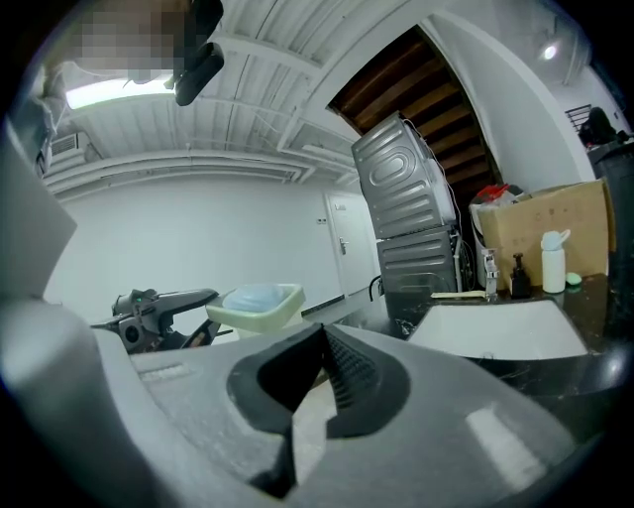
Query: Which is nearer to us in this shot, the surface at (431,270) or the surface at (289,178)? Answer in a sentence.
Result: The surface at (431,270) sits closer.
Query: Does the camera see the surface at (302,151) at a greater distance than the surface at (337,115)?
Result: yep
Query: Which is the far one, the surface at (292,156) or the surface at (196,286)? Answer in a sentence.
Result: The surface at (292,156) is further.
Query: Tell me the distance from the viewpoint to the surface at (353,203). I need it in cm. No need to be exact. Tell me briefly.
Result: About 350 centimetres from the camera.
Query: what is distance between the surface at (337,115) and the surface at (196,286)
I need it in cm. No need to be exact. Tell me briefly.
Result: Looks like 281 centimetres.
